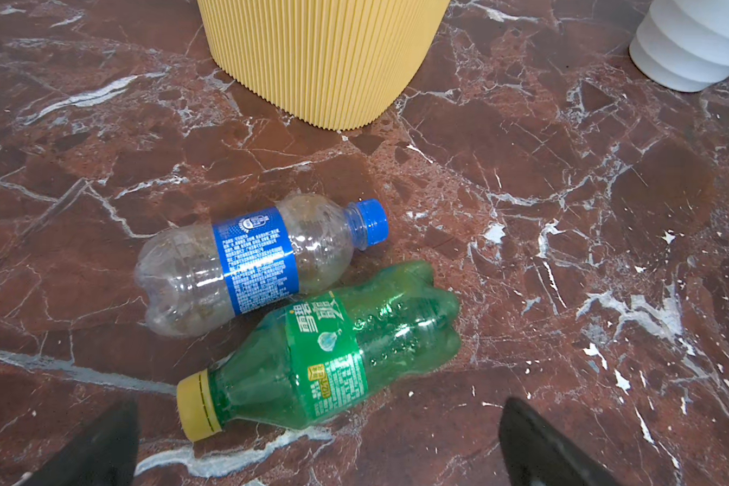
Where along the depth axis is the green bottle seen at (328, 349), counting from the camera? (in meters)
0.185 meters
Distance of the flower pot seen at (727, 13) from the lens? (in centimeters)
33.4 centimeters
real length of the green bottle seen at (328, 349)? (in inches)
6.2 inches
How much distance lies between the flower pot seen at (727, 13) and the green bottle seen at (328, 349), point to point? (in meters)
0.463 meters
